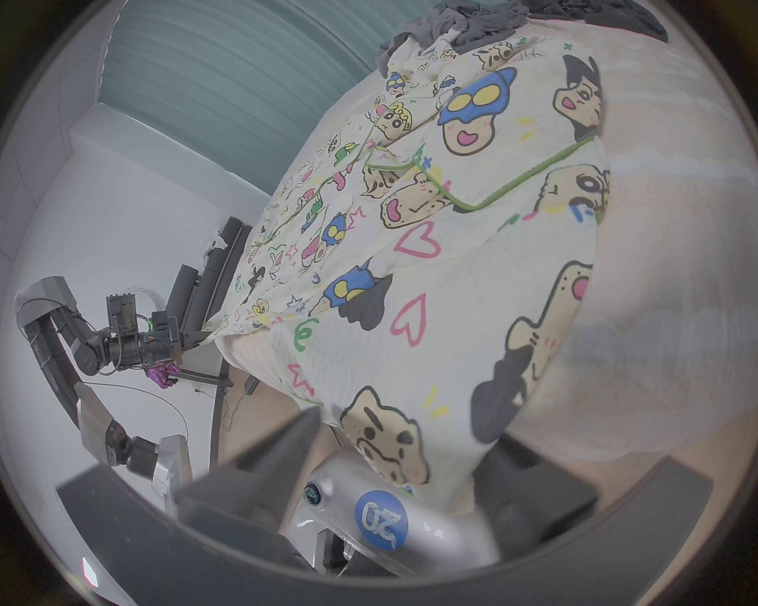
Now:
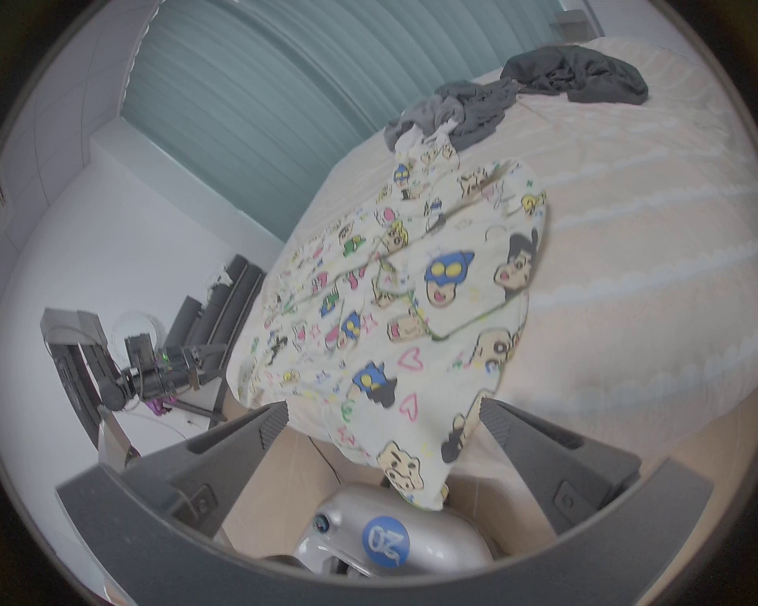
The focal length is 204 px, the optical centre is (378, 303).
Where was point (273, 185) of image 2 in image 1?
[263, 140]
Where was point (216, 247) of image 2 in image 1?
[209, 212]
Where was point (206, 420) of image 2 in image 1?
[213, 387]
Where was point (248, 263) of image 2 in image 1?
[243, 225]
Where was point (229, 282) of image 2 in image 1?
[224, 245]
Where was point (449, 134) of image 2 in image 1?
[451, 42]
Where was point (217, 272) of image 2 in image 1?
[211, 238]
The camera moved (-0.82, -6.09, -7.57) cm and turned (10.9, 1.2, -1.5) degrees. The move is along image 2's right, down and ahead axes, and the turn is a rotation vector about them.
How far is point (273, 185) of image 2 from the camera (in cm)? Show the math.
Same point in image 1: (263, 140)
Lens distortion: too large to triangulate
Depth by eye ≈ 167.8 cm
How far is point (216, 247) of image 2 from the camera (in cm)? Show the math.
Same point in image 1: (209, 212)
Lens distortion: too large to triangulate
Depth by eye ≈ 177.4 cm
